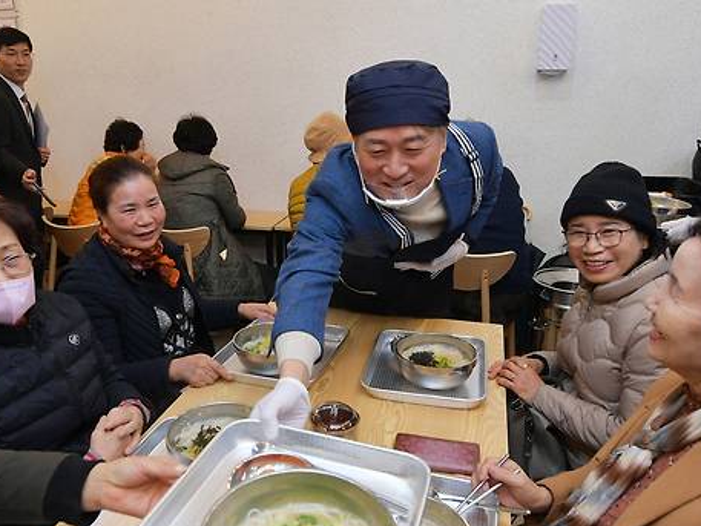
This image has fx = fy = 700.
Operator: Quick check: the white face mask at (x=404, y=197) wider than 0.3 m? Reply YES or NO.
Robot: NO
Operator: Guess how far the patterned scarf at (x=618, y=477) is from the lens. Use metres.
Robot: 1.21 m
